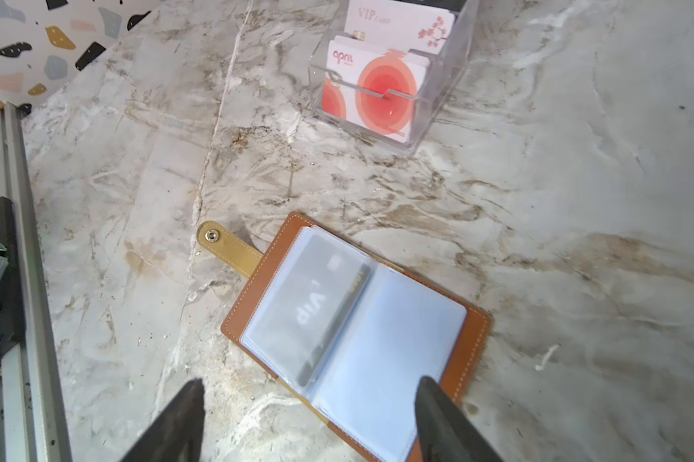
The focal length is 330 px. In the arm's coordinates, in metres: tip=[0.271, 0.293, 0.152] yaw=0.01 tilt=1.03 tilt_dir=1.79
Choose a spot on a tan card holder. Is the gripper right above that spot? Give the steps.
Tan card holder: pixel (215, 239)
Going straight down, the gripper lands at: (374, 403)
Error right in the picture ≈ -0.114 m
Error up in the picture ≈ 0.110 m
Picture right, in the arm's axes = (cos(yaw), sin(yaw)) = (cos(0.01), sin(0.01)) = (1.000, 0.010)
Picture up, in the arm's axes = (-sin(yaw), cos(yaw)) = (-0.010, 1.000)
Move = error right × picture right + error up × picture up = -0.114 × (1.000, 0.010) + 0.110 × (-0.010, 1.000) = (-0.115, 0.109) m
Target = tip + move = (0.271, 0.293) + (-0.115, 0.109) = (0.156, 0.402) m
Length of the move = √((-0.115)² + 0.109²) = 0.158 m
Lined up (within 0.02 m)? 0.158 ≥ 0.02, so no
